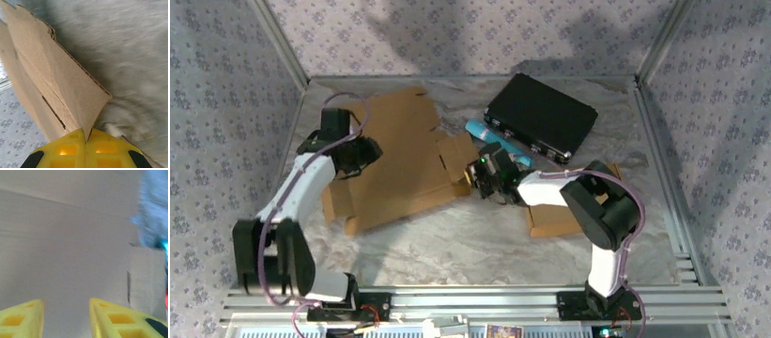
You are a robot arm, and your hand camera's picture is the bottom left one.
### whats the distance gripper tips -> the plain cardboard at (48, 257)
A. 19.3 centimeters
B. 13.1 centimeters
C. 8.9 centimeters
B. 13.1 centimeters

